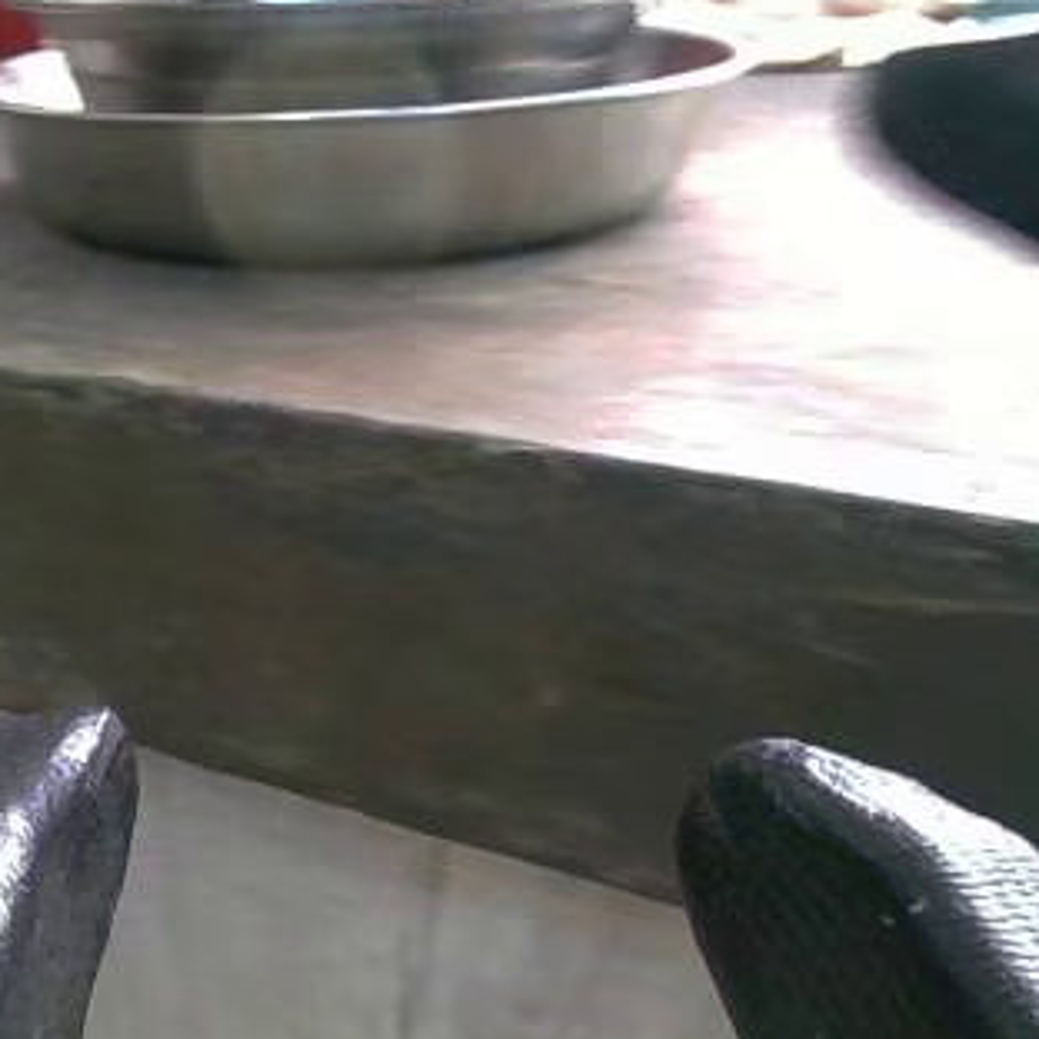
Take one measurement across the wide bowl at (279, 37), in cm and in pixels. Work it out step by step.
Real size ~ 12.9 cm
Endpoints: (53, 46), (635, 24)
Size in the image = sqrt((635 - 53)**2 + (46 - 24)**2) = 582 px
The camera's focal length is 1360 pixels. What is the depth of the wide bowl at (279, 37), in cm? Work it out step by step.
Depth = focal length * real size / size in the image = 1360 * 12.9 / 582 = 30.1 cm
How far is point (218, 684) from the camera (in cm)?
25.0
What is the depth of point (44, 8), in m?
0.282
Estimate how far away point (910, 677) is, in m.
0.185
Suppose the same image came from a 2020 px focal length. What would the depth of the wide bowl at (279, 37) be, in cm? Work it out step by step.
Depth = focal length * real size / size in the image = 2020 * 12.9 / 582 = 44.8 cm
